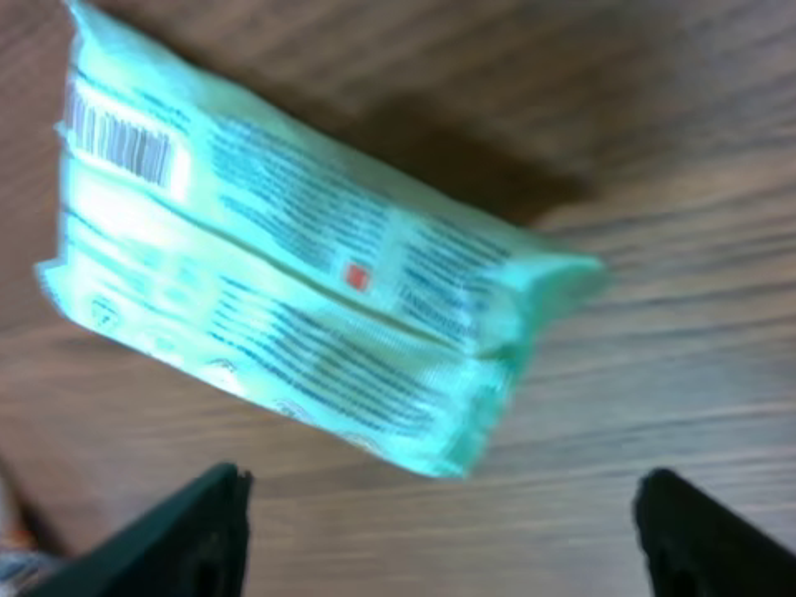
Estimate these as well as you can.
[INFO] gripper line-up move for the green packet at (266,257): Left 4.3 cm, up 2.9 cm
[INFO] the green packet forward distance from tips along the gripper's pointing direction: 4.2 cm
